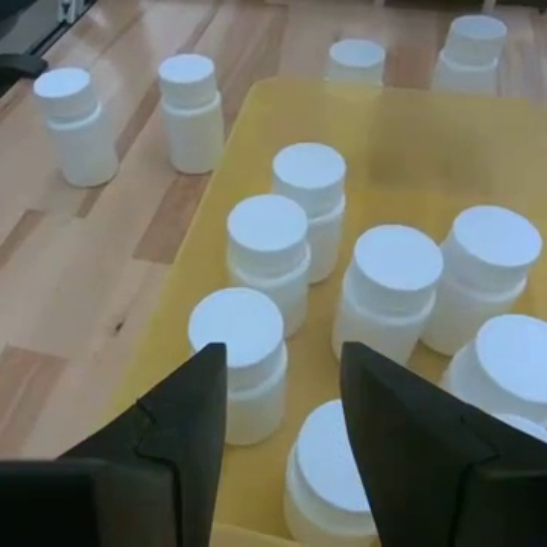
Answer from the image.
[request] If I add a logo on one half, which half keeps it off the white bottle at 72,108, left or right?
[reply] right
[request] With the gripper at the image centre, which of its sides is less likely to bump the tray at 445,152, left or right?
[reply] left
